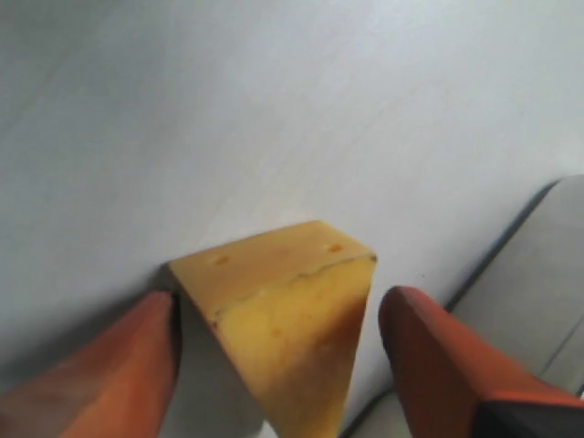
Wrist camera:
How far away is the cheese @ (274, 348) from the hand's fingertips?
That's about 1.3 cm.
